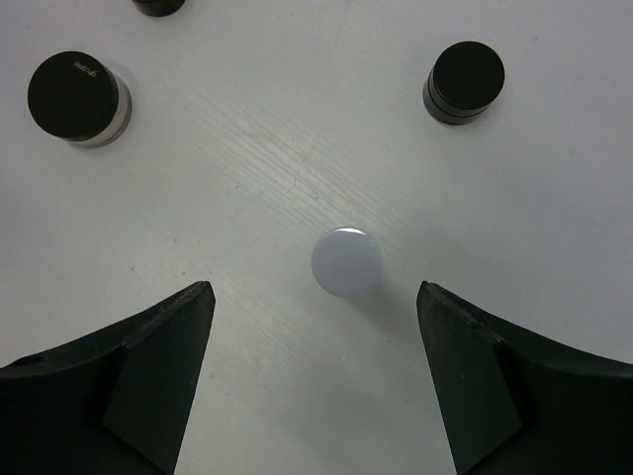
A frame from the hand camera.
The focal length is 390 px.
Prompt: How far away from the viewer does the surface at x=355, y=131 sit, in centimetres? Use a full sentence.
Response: The surface at x=355, y=131 lies at roughly 27.8 cm from the camera.

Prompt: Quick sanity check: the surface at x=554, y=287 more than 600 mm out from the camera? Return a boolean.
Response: False

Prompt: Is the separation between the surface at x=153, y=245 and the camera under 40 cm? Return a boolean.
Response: True

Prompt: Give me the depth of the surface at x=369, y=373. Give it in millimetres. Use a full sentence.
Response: The surface at x=369, y=373 appears at a camera distance of 270 mm.

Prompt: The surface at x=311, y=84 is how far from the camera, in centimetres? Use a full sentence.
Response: Relative to the camera, the surface at x=311, y=84 sits at a depth of 28.2 cm.

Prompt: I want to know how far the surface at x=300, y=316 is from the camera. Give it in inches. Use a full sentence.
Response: The estimated depth of the surface at x=300, y=316 from the camera is 10.8 in.

